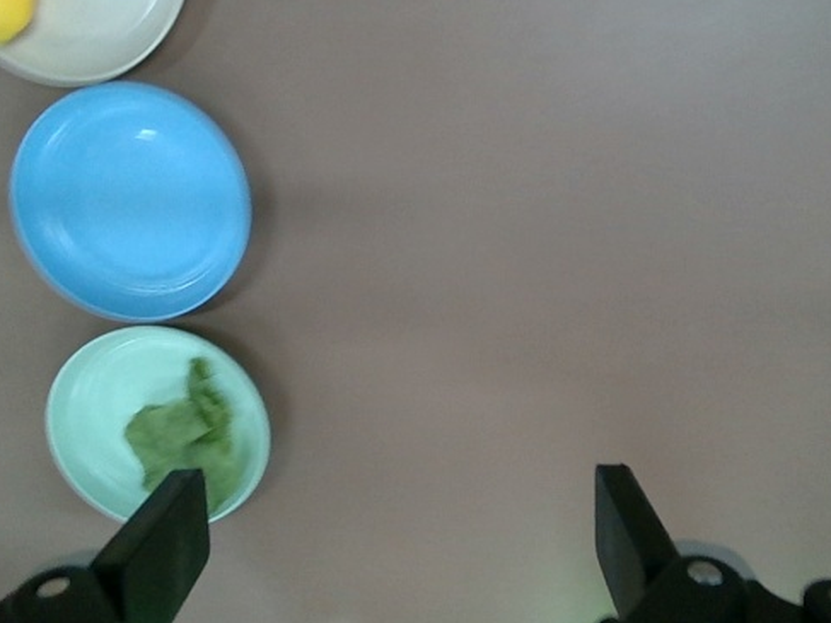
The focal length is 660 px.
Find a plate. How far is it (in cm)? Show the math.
Pixel: (128, 186)
Edges: (42, 114), (217, 289)
Size in the image = √((217 − 42)² + (289 − 114)²) = 247 px
True size ≈ 18.7 cm
Distance = focal length × true size ÷ size in the image = 660 × 18.7 ÷ 247 = 50.0 cm
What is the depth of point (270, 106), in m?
0.526
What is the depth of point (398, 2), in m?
0.504
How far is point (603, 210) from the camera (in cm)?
53.7
